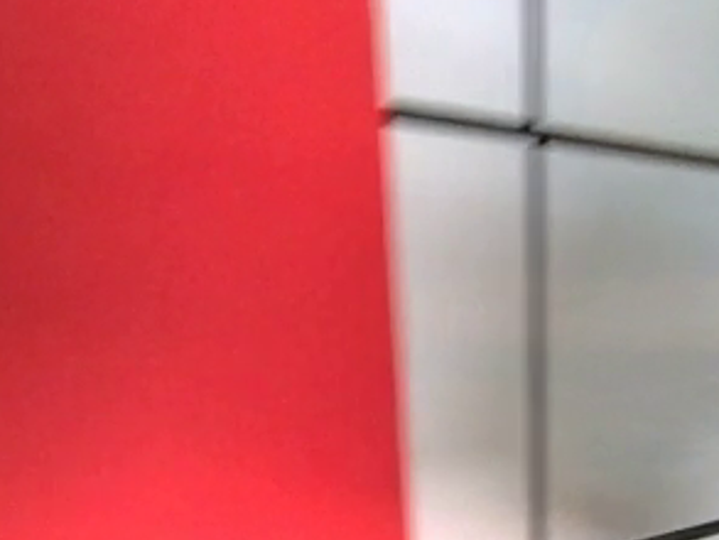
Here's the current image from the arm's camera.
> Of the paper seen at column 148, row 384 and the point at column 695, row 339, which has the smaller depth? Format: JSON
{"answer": "paper seen at column 148, row 384"}
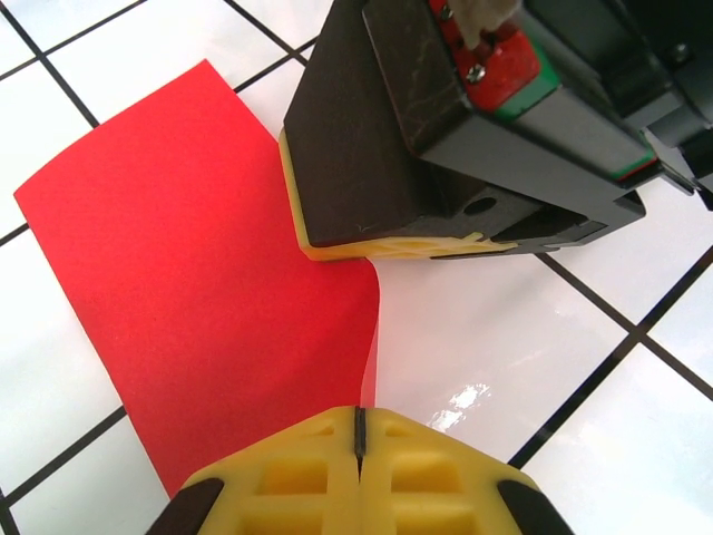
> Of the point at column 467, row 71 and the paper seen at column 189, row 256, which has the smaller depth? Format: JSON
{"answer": "point at column 467, row 71"}
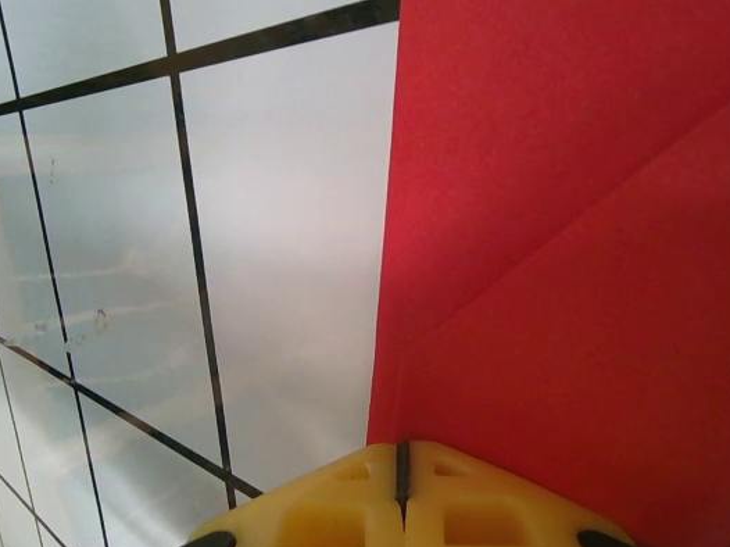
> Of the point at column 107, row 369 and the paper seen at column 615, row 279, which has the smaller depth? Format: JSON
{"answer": "paper seen at column 615, row 279"}
